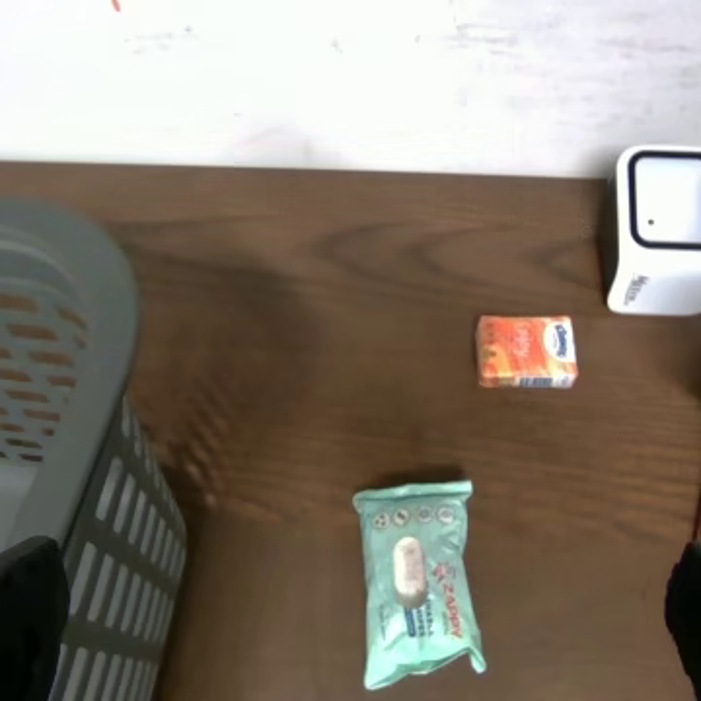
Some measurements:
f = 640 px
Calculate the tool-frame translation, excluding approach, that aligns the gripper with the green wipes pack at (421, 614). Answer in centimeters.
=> Move 3.8 cm right and 25.2 cm down.
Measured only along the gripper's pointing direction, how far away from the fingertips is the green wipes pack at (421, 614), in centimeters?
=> It's 21.4 cm.
